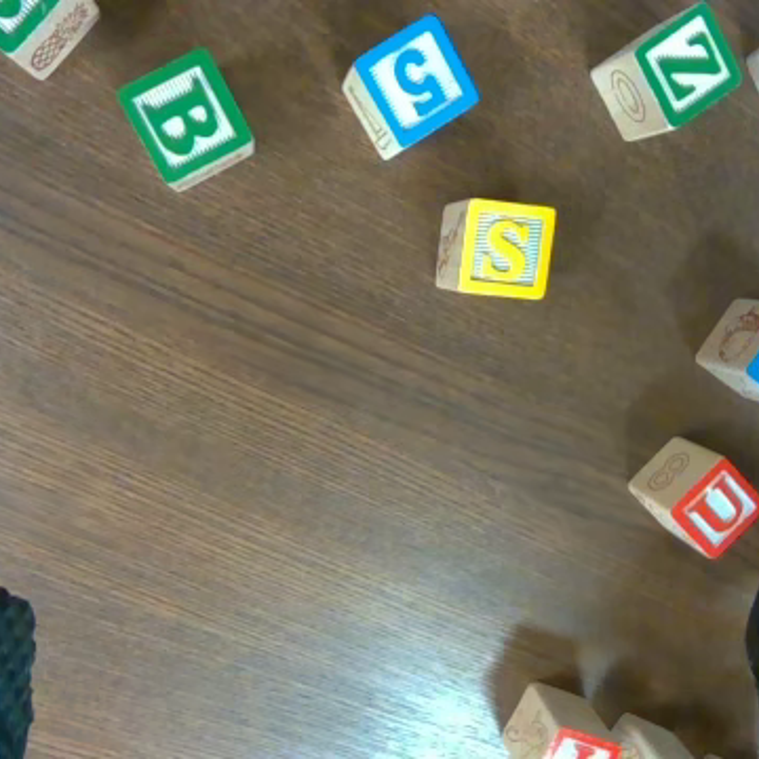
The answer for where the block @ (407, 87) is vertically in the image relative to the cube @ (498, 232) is up.
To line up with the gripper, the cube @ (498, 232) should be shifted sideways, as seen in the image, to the left.
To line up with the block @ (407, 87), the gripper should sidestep right.
